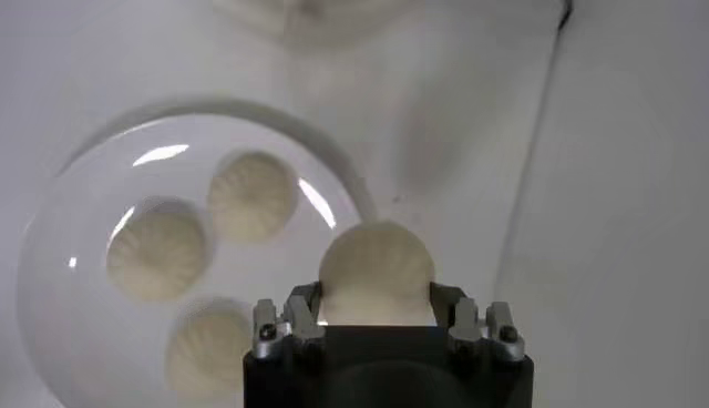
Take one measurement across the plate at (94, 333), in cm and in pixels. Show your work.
Actual size: about 33.7 cm
Opposite edges: (42, 377), (279, 133)
Size in the image = sqrt((279 - 42)^2 + (377 - 133)^2) = 340 px
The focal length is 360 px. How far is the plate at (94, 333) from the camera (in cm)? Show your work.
Distance = focal length * actual size / size in the image = 360 * 33.7 / 340 = 35.7 cm
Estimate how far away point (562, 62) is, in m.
0.456
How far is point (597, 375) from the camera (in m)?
0.308
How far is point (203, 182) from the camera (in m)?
0.384
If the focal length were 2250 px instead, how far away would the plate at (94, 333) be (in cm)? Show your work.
Distance = focal length * actual size / size in the image = 2250 * 33.7 / 340 = 223.0 cm
